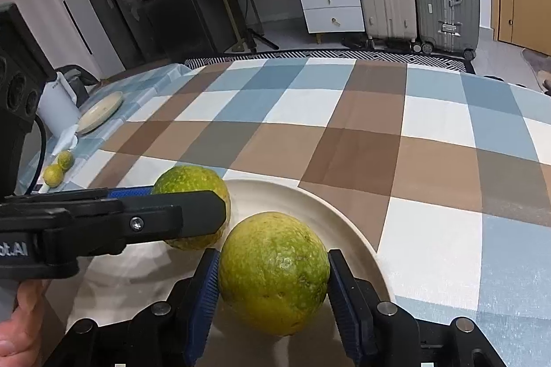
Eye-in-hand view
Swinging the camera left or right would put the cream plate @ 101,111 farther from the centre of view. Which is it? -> Right.
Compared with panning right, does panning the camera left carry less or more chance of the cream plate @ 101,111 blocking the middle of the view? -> More.
